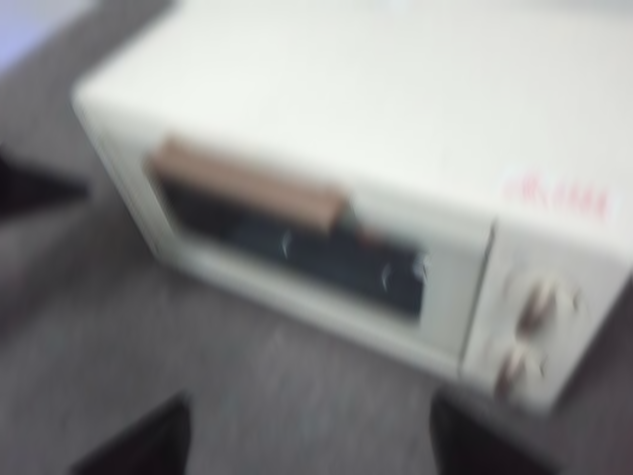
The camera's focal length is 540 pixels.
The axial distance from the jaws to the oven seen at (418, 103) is 23.7 centimetres.
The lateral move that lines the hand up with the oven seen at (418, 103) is 6.5 centimetres to the right.
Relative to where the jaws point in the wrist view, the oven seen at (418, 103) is 5.4 centimetres up.
